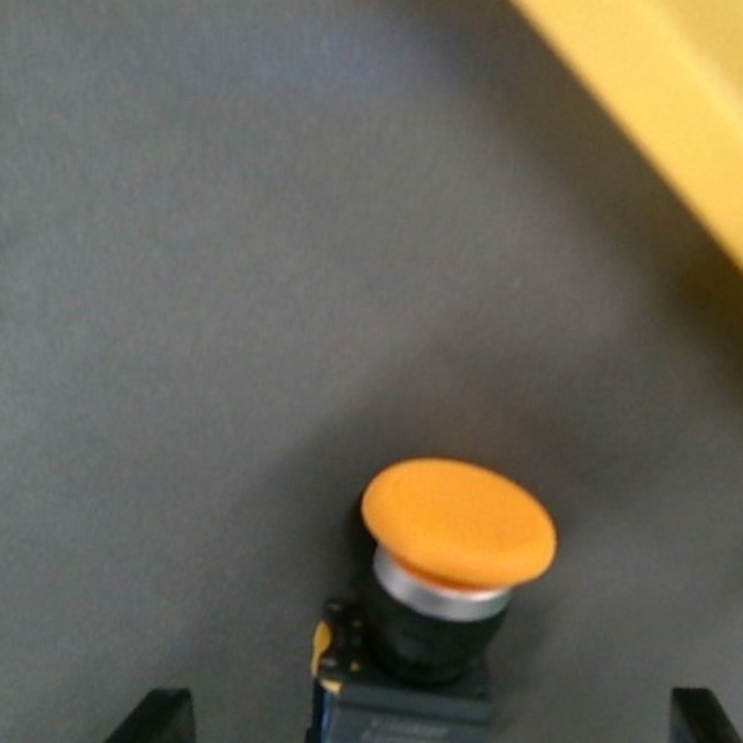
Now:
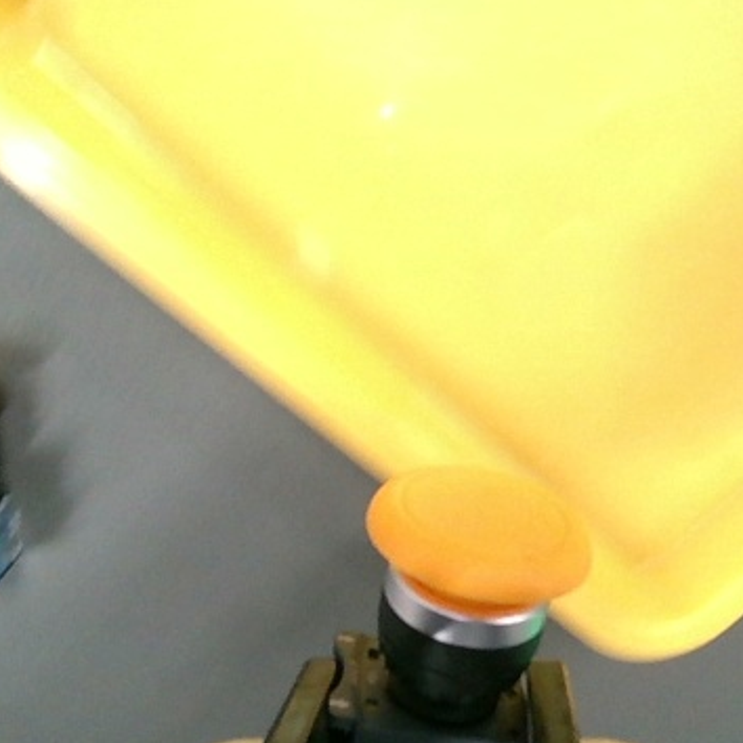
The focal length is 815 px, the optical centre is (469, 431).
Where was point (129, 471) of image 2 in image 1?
[101, 208]
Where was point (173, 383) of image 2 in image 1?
[197, 9]
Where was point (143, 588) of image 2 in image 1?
[125, 460]
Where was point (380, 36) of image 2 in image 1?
out of view
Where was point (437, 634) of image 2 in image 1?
moved
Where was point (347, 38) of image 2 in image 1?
out of view
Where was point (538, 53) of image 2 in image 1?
out of view
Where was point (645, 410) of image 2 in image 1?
out of view
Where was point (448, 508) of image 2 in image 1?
moved
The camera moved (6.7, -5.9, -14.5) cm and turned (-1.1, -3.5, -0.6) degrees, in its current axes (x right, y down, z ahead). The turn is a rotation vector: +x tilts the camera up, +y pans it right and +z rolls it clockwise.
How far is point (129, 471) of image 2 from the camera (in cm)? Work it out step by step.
In image 1: (101, 208)
Lens distortion: small
Without the rotation = (101, 208) rotated by (1.1, 3.5, 0.6) degrees = (160, 193)
Disparity in y = 193 − 471 = -278 px
Pixels from centre = 193 − 431 = -238 px
Depth = (focal length × move down − pixels from centre × move ahead) ÷ disparity = (815 × (-5.9) − (-238) × (-14.5)) ÷ (-278) = (-4808.5 − 3451) ÷ (-278) = -8259.5 ÷ (-278) = 29.7 cm
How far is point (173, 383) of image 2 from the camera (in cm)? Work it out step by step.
In image 1: (197, 9)
Lens distortion: small
Without the rotation = (197, 9) rotated by (1.1, 3.5, 0.6) degrees = (253, -6)
Disparity in y = -6 − 383 = -389 px
Pixels from centre = -6 − 431 = -437 px
Depth = (focal length × move down − pixels from centre × move ahead) ÷ disparity = (815 × (-5.9) − (-437) × (-14.5)) ÷ (-389) = (-4808.5 − 6336.5) ÷ (-389) = -11145 ÷ (-389) = 28.7 cm
